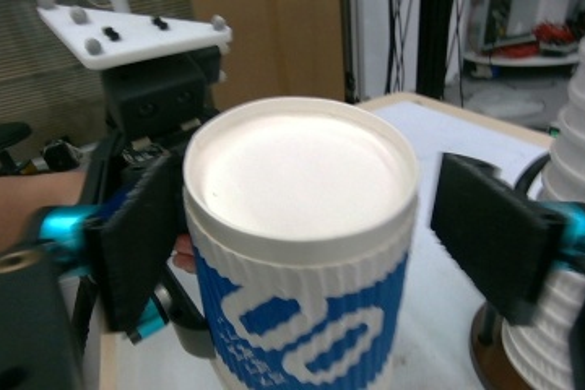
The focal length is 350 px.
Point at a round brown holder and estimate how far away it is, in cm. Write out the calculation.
Location: (486, 366)
Edges: (471, 362), (503, 348)
Size in pixels = √((503 − 471)² + (362 − 348)²) = 35 px
True size ≈ 2.0 cm
Distance = focal length × true size ÷ size in pixels = 350 × 2.0 ÷ 35 = 20.0 cm
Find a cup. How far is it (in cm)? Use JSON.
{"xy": [299, 168], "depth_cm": 8.8}
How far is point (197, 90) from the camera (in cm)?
17.6
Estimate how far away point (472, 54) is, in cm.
261.0
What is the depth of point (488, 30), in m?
2.610
